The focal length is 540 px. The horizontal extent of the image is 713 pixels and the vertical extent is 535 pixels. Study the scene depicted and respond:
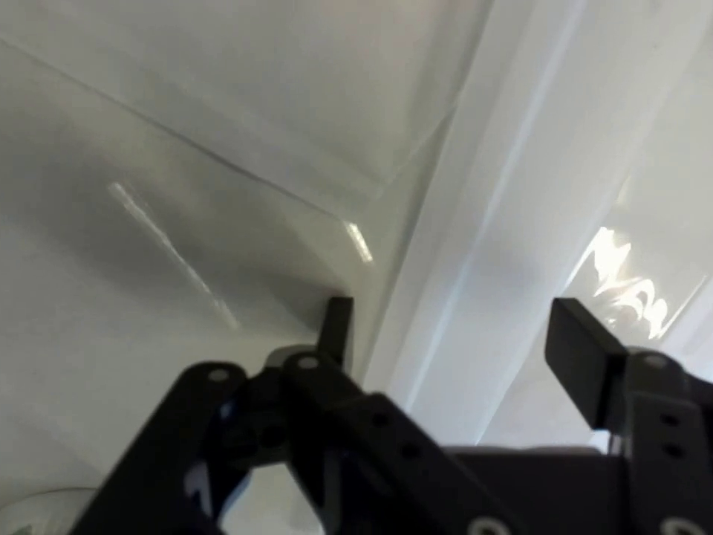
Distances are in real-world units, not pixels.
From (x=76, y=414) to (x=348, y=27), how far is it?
0.135 meters

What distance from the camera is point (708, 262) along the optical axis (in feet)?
0.662

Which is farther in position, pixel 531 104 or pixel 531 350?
pixel 531 350

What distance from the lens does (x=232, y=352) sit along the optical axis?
0.165 metres

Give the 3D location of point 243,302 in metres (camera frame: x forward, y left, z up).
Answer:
(0.155, 0.032, -0.010)

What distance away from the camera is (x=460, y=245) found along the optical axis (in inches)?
6.41

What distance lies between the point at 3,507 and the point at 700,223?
25.1 cm

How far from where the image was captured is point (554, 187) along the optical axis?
6.27 inches

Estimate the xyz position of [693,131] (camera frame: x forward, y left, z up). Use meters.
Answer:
(0.162, -0.099, 0.040)

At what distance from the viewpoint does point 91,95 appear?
0.365 feet

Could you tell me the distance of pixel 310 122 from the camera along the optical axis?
5.02 inches

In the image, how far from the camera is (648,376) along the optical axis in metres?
0.117

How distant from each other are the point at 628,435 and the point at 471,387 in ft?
0.381

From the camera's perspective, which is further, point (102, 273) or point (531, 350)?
point (531, 350)

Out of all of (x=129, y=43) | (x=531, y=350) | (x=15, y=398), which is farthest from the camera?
(x=531, y=350)

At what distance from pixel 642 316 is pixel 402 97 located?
14.0 centimetres

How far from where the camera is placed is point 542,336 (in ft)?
0.659
